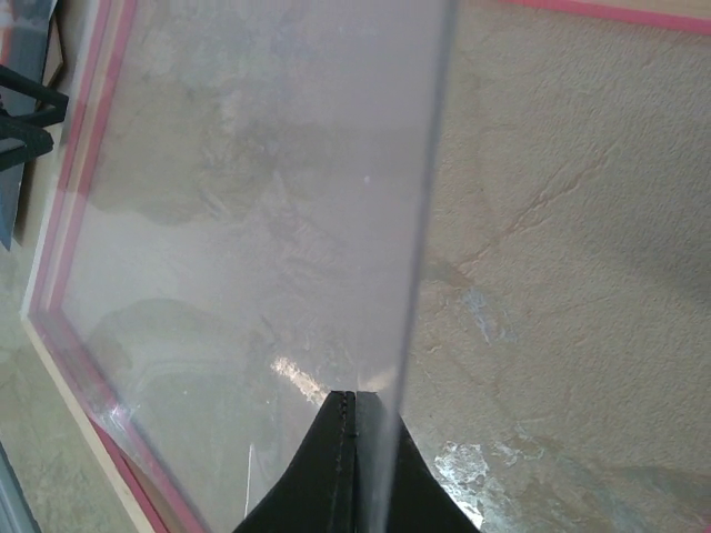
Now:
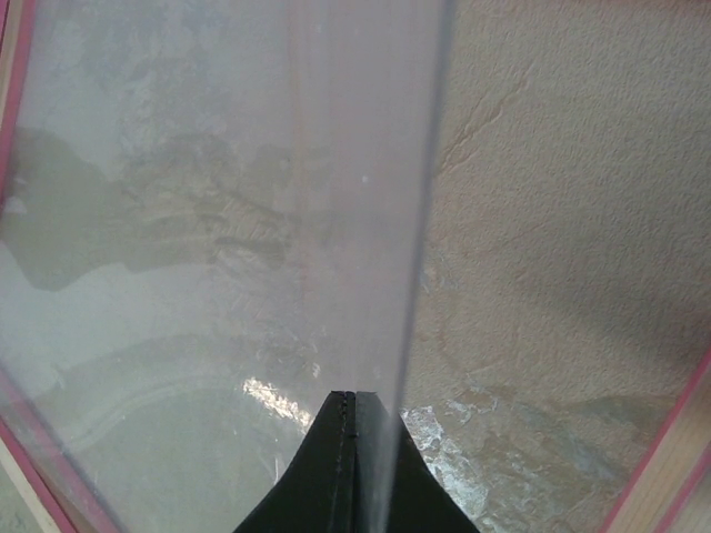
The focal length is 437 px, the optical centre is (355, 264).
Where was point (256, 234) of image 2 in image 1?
[326, 260]
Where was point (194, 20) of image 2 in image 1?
[283, 48]
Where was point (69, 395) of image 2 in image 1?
[136, 375]
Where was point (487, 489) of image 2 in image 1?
[525, 528]
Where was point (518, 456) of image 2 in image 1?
[558, 505]
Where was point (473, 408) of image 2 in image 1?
[520, 453]
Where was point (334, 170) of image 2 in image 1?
[408, 213]
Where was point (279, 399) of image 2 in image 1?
hidden
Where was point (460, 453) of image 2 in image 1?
[503, 492]
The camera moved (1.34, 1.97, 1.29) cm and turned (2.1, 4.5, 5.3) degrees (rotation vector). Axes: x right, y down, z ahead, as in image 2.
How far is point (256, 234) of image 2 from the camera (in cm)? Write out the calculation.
In image 1: (326, 260)
Lens distortion: small
Corrected for the turn = (326, 260) rotated by (-2.1, -4.5, -5.3) degrees = (292, 280)
Disparity in y = 280 - 234 = 46 px
Pixels from centre = 280 - 264 = 16 px
Depth = (focal length · move down - pixels from centre · move ahead) / disparity = (437 · 1.97 - 16 · 1.29) / 46 = (860.89 - 20.64) / 46 = 840.25 / 46 = 18.3 cm
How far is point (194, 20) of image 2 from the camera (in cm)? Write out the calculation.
In image 1: (283, 48)
Lens distortion: small
Corrected for the turn = (283, 48) rotated by (-2.1, -4.5, -5.3) degrees = (230, 73)
Disparity in y = 73 - 20 = 53 px
Pixels from centre = 73 - 264 = -191 px
Depth = (focal length · move down - pixels from centre · move ahead) / disparity = (437 · 1.97 - (-191) · 1.29) / 53 = (860.89 - (-246.39)) / 53 = 1107.28 / 53 = 20.9 cm
